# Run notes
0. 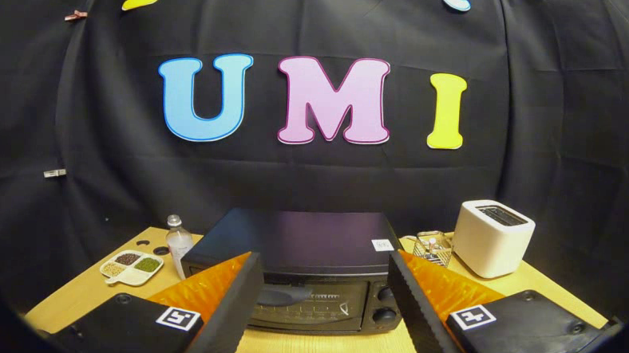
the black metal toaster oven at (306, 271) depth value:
0.319 m.
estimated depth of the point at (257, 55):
0.730 m.
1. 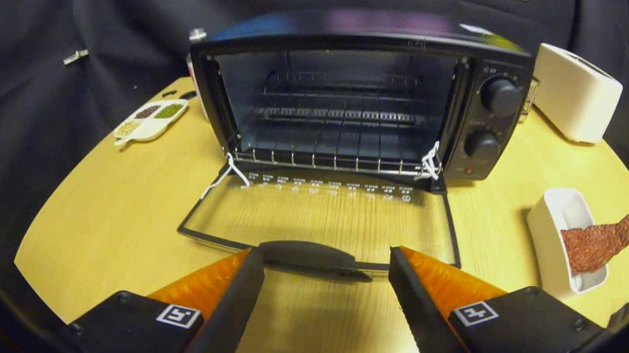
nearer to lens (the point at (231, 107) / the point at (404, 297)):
The point at (404, 297).
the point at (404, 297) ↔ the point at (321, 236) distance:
0.153 m.
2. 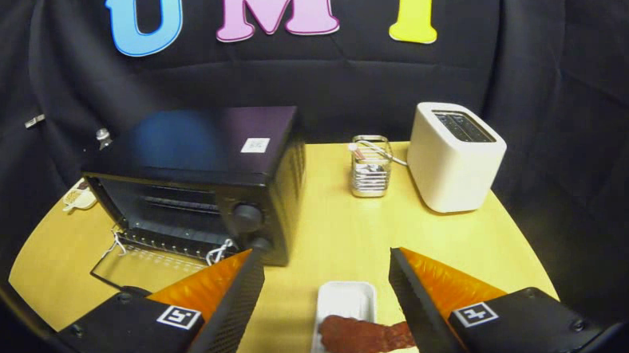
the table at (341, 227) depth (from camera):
0.447 m.
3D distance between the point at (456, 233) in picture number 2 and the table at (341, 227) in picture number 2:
0.204 m.
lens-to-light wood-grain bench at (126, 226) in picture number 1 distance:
0.289 m.
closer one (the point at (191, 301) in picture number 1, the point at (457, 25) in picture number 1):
The point at (191, 301) in picture number 1.
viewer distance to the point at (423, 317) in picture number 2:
0.083 m.
